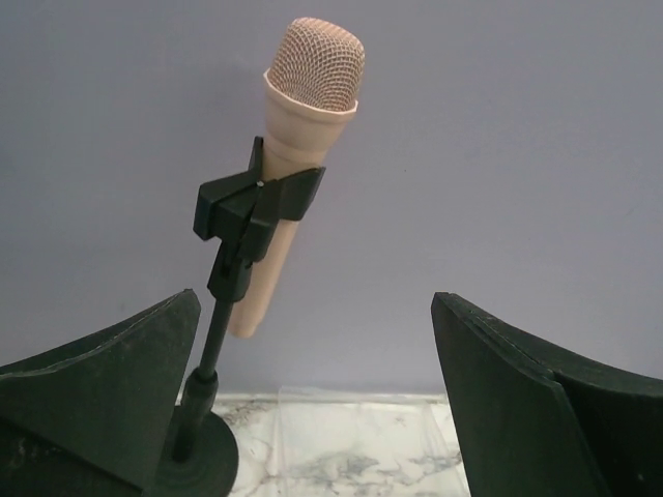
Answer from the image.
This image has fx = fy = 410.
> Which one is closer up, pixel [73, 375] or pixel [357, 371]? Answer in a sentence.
In the comparison between pixel [73, 375] and pixel [357, 371], the closer to the camera is pixel [73, 375].
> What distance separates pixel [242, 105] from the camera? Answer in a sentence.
The camera is separated from pixel [242, 105] by 0.242 meters.
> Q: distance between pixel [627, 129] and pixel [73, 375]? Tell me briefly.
Straight-line distance, pixel [627, 129] to pixel [73, 375]: 0.386 meters.
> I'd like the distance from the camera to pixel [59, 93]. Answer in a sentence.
From the lens, pixel [59, 93] is about 0.217 meters away.
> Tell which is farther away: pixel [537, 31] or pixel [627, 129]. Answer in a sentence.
Between pixel [627, 129] and pixel [537, 31], the one that lies farther from the camera is pixel [627, 129].
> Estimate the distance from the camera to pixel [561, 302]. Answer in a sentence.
From the look of it, pixel [561, 302] is 0.469 meters from the camera.
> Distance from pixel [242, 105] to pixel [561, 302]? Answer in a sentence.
The distance of pixel [561, 302] from pixel [242, 105] is about 0.418 meters.
